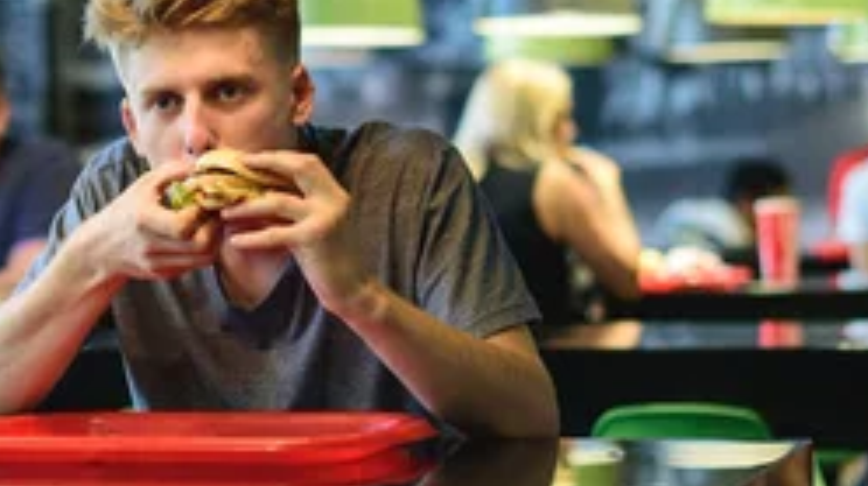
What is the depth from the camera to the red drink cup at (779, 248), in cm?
794.9
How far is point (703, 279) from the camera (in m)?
7.875
